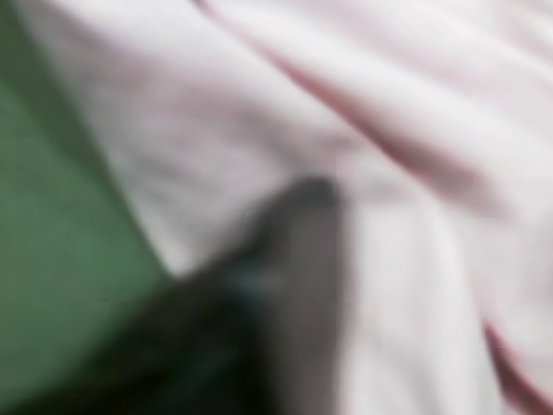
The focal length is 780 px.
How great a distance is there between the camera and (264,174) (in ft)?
0.377

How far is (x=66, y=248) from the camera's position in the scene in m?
0.122

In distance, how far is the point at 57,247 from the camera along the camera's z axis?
0.122 metres

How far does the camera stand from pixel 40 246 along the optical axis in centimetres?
12.2

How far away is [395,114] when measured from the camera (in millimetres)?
118

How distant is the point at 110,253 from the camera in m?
0.118
